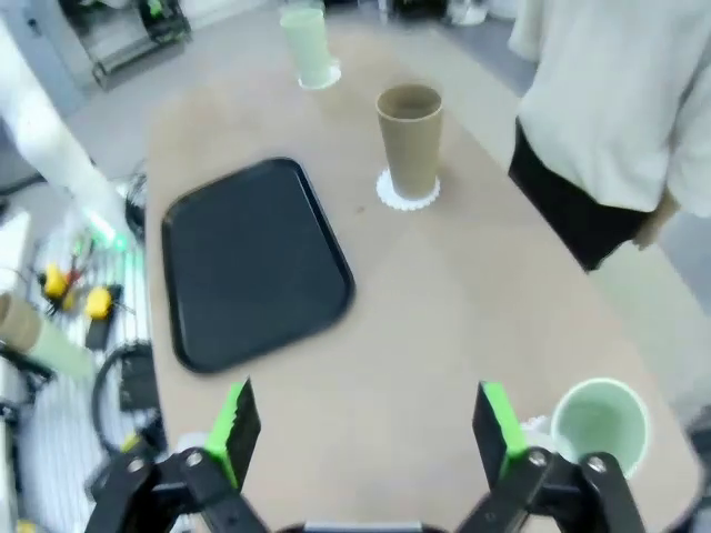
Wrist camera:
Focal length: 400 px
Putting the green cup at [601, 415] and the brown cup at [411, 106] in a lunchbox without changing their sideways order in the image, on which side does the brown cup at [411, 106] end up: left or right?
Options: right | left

left

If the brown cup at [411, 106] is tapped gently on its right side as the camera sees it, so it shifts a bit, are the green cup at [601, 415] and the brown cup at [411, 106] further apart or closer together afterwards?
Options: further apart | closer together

further apart

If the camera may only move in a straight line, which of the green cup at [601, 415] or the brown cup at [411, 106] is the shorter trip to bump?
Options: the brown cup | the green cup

the green cup

